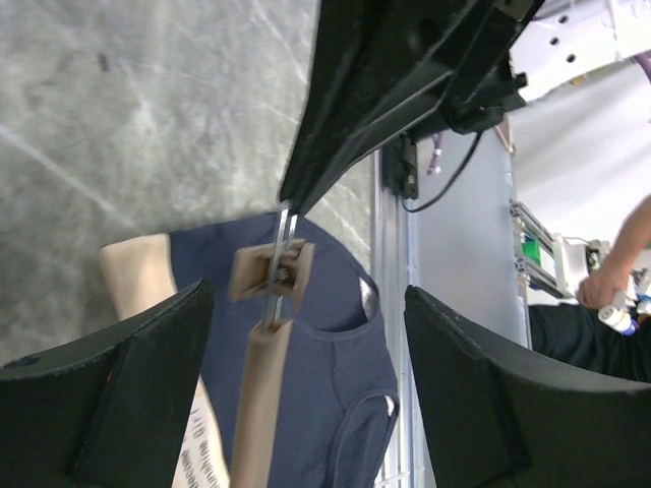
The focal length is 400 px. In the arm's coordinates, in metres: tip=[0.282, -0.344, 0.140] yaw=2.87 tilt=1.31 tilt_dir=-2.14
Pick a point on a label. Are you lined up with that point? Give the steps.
Label: pixel (201, 467)
Spot straight below the gripper: (287, 297)
Gap right in the picture ≈ 0.039 m, after correcting for the viewing angle (in raw pixels, the point is left of the landing spot)
Gap up in the picture ≈ -0.086 m
Picture right, in the arm's axes = (cos(yaw), sin(yaw)) = (cos(2.87), sin(2.87)) = (-0.963, 0.268)
Picture up, in the arm's axes = (-sin(yaw), cos(yaw)) = (-0.268, -0.963)
Move = gap right * picture right + gap up * picture up = 0.039 * (-0.963, 0.268) + (-0.086) * (-0.268, -0.963) = (-0.015, 0.093) m
Target = tip + move = (0.282, -0.344) + (-0.015, 0.093) = (0.267, -0.251) m
Length of the move = sqrt((-0.015)^2 + 0.093^2) = 0.094 m
Lined up (within 0.02 m)? 0.094 >= 0.02, so no
